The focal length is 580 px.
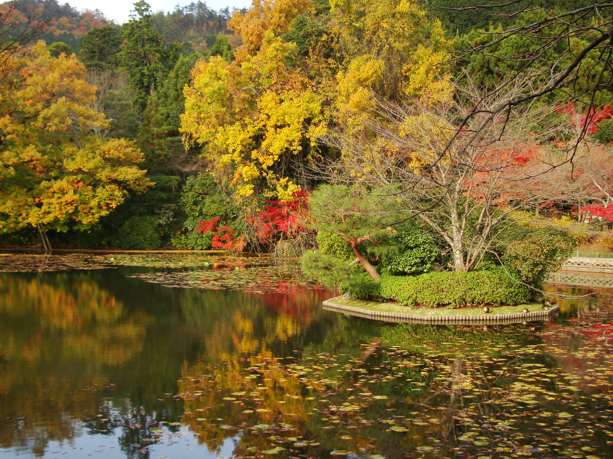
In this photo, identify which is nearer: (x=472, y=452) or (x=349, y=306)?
(x=472, y=452)

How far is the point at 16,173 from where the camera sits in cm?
2286

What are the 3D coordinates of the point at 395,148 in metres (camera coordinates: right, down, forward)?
(2.37, -2.19, 15.74)

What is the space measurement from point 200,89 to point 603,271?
50.1 ft

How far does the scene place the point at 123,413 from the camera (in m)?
6.38

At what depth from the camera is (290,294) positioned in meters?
15.0

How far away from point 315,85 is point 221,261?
7374mm

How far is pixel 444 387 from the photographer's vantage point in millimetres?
7415

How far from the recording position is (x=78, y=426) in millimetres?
5966

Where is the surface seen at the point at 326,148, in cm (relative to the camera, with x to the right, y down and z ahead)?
(77, -310, 2216)

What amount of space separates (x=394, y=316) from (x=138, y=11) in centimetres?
3157

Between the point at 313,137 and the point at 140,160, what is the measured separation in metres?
9.48

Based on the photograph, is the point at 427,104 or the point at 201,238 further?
the point at 201,238

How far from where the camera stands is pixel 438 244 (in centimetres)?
1295

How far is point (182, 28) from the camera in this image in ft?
207

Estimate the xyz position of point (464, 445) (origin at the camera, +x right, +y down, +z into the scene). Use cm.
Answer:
(146, 200, 558)

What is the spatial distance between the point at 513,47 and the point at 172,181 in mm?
15791

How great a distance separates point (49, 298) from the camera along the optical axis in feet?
43.8

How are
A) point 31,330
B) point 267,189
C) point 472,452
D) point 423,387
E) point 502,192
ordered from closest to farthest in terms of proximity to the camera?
point 472,452 < point 423,387 < point 31,330 < point 502,192 < point 267,189

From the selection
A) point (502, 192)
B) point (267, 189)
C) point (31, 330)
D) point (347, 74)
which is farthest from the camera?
point (267, 189)

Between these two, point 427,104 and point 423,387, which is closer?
point 423,387

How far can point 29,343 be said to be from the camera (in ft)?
30.6

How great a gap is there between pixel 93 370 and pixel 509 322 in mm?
7881
